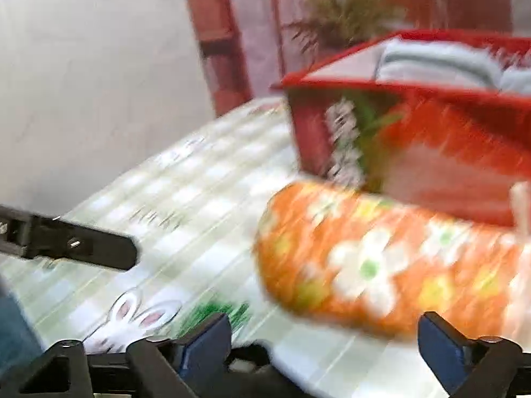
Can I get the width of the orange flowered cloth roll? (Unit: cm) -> 8.8
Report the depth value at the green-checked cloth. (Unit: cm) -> 46.1
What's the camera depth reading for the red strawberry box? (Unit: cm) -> 28.8
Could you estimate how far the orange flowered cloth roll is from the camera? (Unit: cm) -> 27.6
